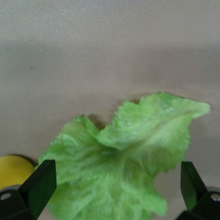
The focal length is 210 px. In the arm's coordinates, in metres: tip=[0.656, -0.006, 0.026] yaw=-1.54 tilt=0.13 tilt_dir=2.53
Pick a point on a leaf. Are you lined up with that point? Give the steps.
Leaf: at (122, 167)
Spot straight below the gripper: (121, 159)
Gap right in the image ≈ 0.000 m
Gap up in the image ≈ -0.007 m
Image right, in the arm's axes = (cos(yaw), sin(yaw)) = (cos(-1.54), sin(-1.54)) = (0.031, -1.000)
Image up, in the arm's axes = (-sin(yaw), cos(yaw)) = (1.000, 0.031)
Move = gap right × image right + gap up × image up = 0.000 × (0.031, -1.000) + (-0.007) × (1.000, 0.031) = (-0.007, 0.000) m
New position = tip + move = (0.656, -0.006) + (-0.007, 0.000) = (0.649, -0.006) m
Length of the move = √((-0.007)² + 0.000²) = 0.007 m
Lined up (within 0.02 m)? 0.007 < 0.02, so yes
